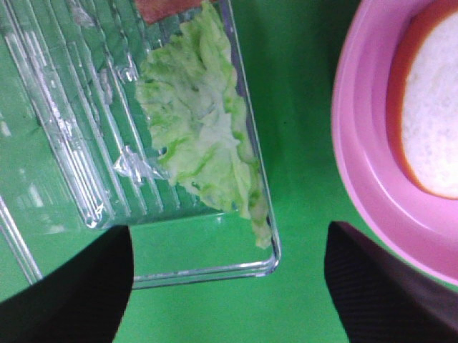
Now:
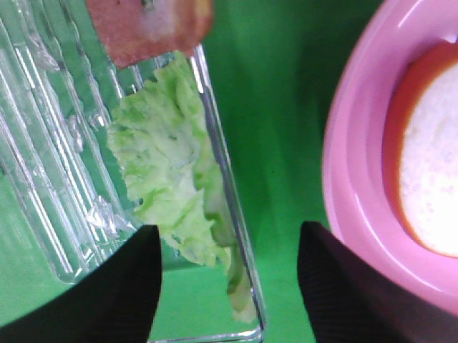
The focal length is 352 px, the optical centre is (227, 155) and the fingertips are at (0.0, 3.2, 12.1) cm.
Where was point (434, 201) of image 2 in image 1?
[432, 144]
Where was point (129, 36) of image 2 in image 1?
out of view
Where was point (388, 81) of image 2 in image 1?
[392, 33]
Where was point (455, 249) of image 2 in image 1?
[451, 189]
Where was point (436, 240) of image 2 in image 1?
[434, 182]
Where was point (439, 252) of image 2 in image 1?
[437, 194]
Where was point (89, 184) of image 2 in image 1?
[117, 135]
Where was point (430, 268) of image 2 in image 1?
[429, 212]
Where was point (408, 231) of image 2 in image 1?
[407, 173]
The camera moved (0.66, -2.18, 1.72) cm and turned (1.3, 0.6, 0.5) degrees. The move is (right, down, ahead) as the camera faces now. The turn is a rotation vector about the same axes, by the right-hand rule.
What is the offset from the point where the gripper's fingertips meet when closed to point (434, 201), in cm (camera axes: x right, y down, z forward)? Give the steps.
In image 1: (432, 144)
Lens distortion: small
Without the rotation = (432, 144) rotated by (-1.3, -0.6, -0.5) degrees = (427, 150)
Shift in y = 150 − 201 = -51 px
Pixels from centre = 150 − 155 = -5 px
Depth = (focal length × move down − pixels from centre × move ahead) ÷ shift = (352 × (-2.18) − (-5) × 1.72) ÷ (-51) = (-767.36 − (-8.6)) ÷ (-51) = -758.76 ÷ (-51) = 14.9 cm
Right of the camera = (x − centre x) × depth ÷ focal length = (434 − 227) × 14.9 ÷ 352 = 8.8 cm
Down from the camera = (y − centre y) × depth ÷ focal length = (201 − 155) × 14.9 ÷ 352 = 1.9 cm
From the fingertips = (right, down, depth) − fingertips = (8.8, 1.9, 14.9) − (0.0, 3.2, 12.1) = (8.8, -1.3, 2.8) cm
Between the fingers? no
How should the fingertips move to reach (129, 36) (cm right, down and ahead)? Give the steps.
In image 1: out of view, so can't triangulate
Depth by eye ≈ 15.4 cm
Right of the camera = (x − centre x) × depth ÷ focal length = (129 − 227) × 15.4 ÷ 352 = -4.3 cm
Down from the camera = (y − centre y) × depth ÷ focal length = (36 − 155) × 15.4 ÷ 352 = -5.2 cm
From the fingertips = (right, down, depth) − fingertips = (-4.3, -5.2, 15.4) − (0.0, 3.2, 12.1) = (-4.3, -8.4, 3.3) cm
Between the fingers? no
